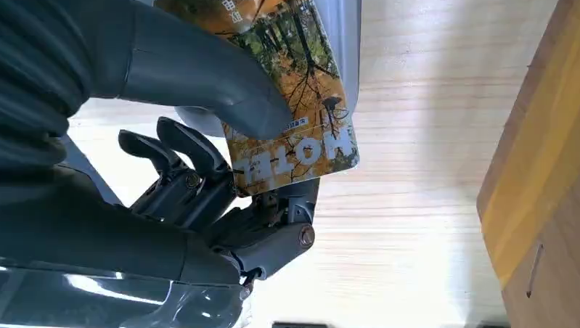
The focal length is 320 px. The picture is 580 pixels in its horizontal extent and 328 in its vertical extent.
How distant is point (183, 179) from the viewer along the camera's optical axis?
15.4 centimetres

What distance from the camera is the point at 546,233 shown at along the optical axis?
12.6cm

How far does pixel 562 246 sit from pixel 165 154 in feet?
0.562

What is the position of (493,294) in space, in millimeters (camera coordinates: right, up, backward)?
(173, -111, -267)

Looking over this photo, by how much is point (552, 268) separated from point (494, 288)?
168mm

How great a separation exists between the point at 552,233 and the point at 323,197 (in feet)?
0.431

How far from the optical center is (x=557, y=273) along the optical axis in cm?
11.9

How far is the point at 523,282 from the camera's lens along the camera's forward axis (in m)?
0.144

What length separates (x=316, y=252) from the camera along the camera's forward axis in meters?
0.277

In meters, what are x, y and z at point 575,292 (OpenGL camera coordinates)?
(0.098, -0.044, -0.109)

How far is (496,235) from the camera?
0.565 feet

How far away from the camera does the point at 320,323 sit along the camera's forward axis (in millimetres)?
374

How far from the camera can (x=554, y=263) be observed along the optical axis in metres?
0.121
